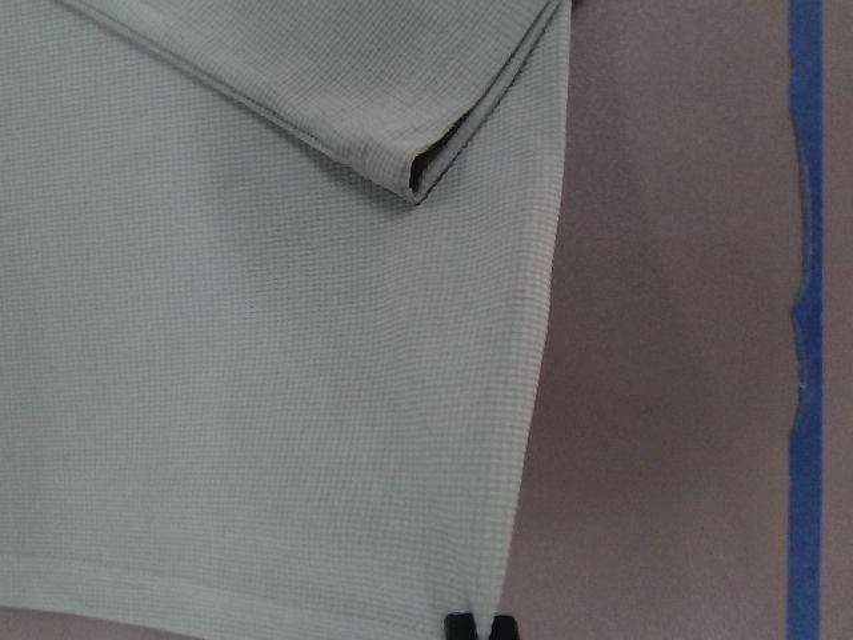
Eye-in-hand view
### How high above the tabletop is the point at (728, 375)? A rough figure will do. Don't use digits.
zero centimetres

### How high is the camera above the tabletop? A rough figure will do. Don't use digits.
twenty-two centimetres

